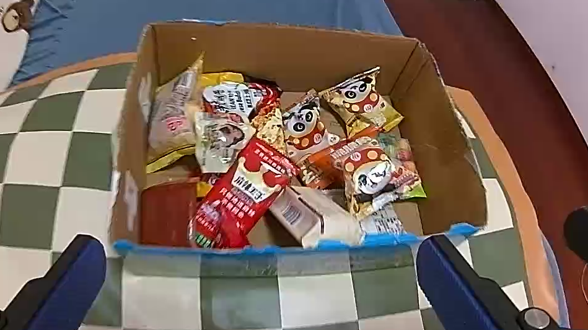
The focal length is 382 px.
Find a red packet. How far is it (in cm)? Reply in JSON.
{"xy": [250, 189], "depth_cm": 37.5}
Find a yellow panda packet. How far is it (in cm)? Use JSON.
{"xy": [359, 102], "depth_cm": 46.0}
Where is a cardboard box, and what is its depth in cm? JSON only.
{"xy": [455, 133], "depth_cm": 37.8}
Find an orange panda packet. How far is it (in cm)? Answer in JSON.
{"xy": [371, 170], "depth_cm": 36.9}
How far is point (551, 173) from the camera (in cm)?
136.0
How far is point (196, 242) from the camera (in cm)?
35.6
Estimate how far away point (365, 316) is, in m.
0.350
